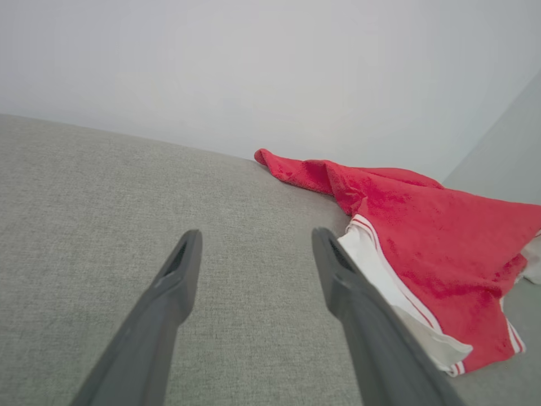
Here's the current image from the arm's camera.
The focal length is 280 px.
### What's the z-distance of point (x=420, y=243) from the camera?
33.0 centimetres.

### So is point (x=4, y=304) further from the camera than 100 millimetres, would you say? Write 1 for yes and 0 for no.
1

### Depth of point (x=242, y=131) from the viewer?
52.1 centimetres.

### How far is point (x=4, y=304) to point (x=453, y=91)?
74.0 centimetres.

